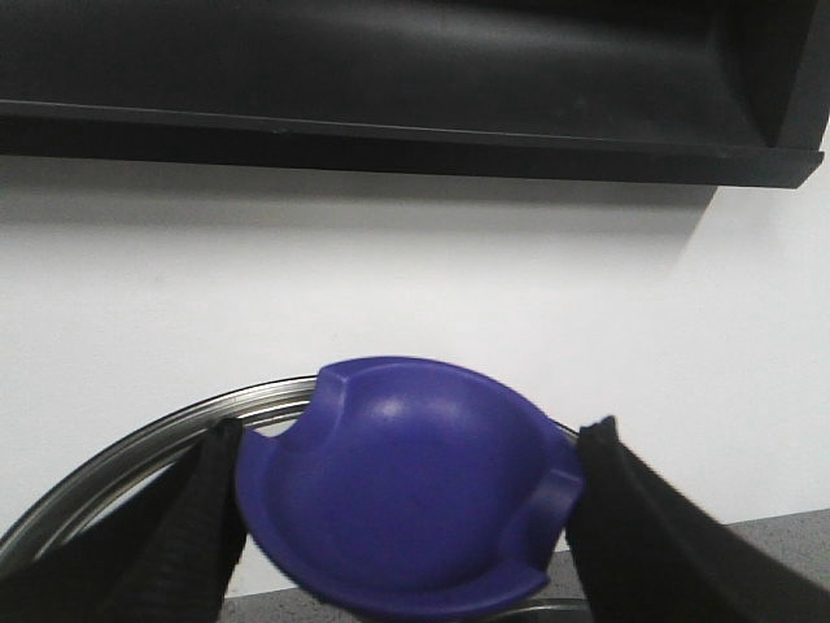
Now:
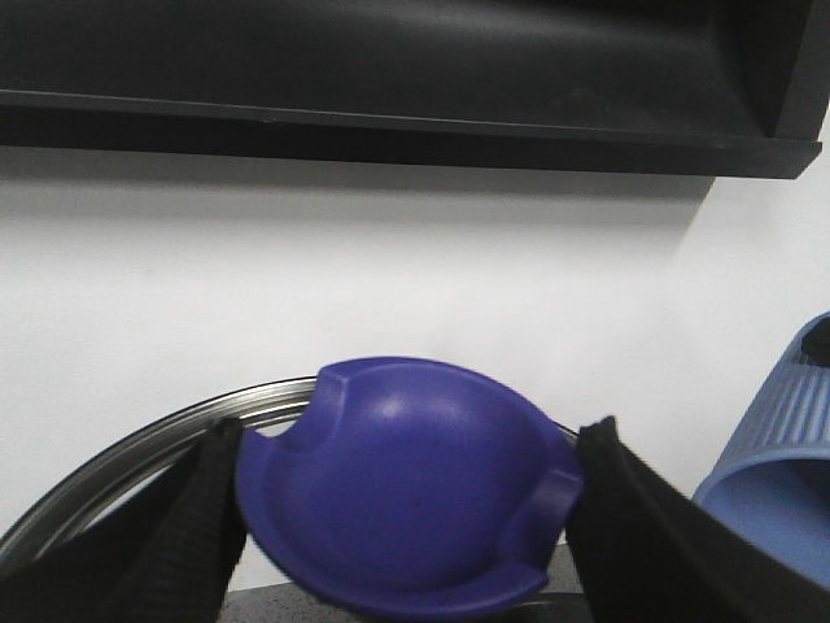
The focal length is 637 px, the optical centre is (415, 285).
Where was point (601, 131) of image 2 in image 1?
[603, 141]
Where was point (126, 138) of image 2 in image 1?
[137, 148]
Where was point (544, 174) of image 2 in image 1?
[547, 183]
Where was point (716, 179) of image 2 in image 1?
[718, 189]
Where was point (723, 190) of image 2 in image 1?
[725, 199]
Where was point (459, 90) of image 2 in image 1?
[464, 100]
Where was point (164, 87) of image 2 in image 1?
[174, 98]
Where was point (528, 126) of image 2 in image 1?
[532, 136]
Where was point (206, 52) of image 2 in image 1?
[216, 64]
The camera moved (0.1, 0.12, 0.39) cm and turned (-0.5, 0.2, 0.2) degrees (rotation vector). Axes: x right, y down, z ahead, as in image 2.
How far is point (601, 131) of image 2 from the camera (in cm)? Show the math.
In image 1: (603, 141)
Lens distortion: small
Without the rotation = (603, 141) rotated by (0.5, -0.2, -0.2) degrees = (600, 135)
Parallax in y = 135 − 131 = 4 px, too small to triangulate
Depth by eye ≈ 34.3 cm
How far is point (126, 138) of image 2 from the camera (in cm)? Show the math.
In image 1: (137, 148)
Lens distortion: small
Without the rotation = (137, 148) rotated by (0.5, -0.2, -0.2) degrees = (133, 143)
Parallax in x = 133 − 126 = 7 px, too small to triangulate
Depth by eye ≈ 27.7 cm
